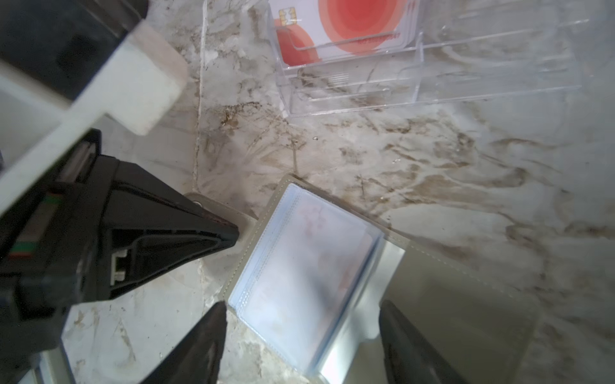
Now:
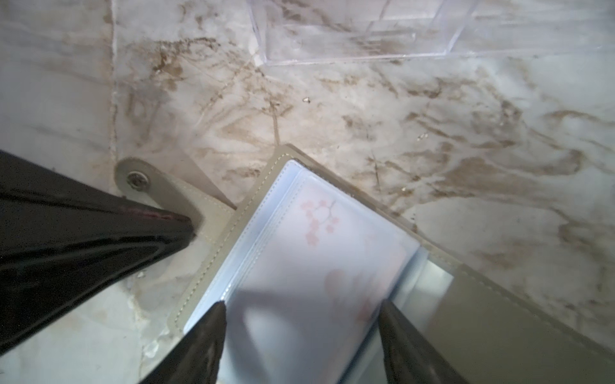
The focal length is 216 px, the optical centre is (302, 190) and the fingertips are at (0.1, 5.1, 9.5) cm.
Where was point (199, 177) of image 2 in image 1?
[244, 191]
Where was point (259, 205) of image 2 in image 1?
[272, 214]
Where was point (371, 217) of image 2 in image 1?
[353, 215]
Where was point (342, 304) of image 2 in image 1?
[330, 276]
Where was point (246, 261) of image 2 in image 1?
[266, 250]
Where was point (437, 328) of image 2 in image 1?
[393, 288]
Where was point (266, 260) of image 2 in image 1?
[279, 249]
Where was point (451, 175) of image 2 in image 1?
[417, 188]
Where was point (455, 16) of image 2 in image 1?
[422, 76]
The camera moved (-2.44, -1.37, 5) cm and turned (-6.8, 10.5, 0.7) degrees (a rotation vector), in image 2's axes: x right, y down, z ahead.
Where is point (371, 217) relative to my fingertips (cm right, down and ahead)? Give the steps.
Same point in image 1: (353, 215)
Lens distortion: small
Without the rotation = (353, 215) rotated by (6.8, -10.5, -0.7) degrees = (312, 189)
Disparity in x = 312 − 371 = -59 px
Pixels from centre = 312 − 302 = 10 px
Depth = (focal length × move right − pixels from centre × move ahead) ÷ disparity = (216 × (-2.44) − 10 × 5) ÷ (-59) = (-527.04 − 50) ÷ (-59) = -577.04 ÷ (-59) = 9.8 cm
Right of the camera = (x − centre x) × depth ÷ focal length = (371 − 302) × 9.8 ÷ 216 = 3.1 cm
Down from the camera = (y − centre y) × depth ÷ focal length = (217 − 190) × 9.8 ÷ 216 = 1.2 cm
Offset = (right, down, depth) − fingertips = (3.1, 1.2, 9.8) − (0.1, 5.1, 9.5) = (3.0, -3.9, 0.3) cm
Between the fingers? no
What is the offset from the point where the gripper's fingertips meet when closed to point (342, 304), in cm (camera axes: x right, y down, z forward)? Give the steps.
Same point in image 1: (330, 276)
Lens distortion: small
Without the rotation = (330, 276) rotated by (6.8, -10.5, -0.7) degrees = (291, 247)
Disparity in y = 247 − 304 = -57 px
Pixels from centre = 247 − 190 = 57 px
Depth = (focal length × move down − pixels from centre × move ahead) ÷ disparity = (216 × (-1.37) − 57 × 5) ÷ (-57) = (-295.92 − 285) ÷ (-57) = -580.92 ÷ (-57) = 10.2 cm
Right of the camera ≈ 1.9 cm
Down from the camera ≈ 5.0 cm
Offset = (right, down, depth) − fingertips = (1.9, 5.0, 10.2) − (0.1, 5.1, 9.5) = (1.8, -0.1, 0.7) cm
Between the fingers? maybe
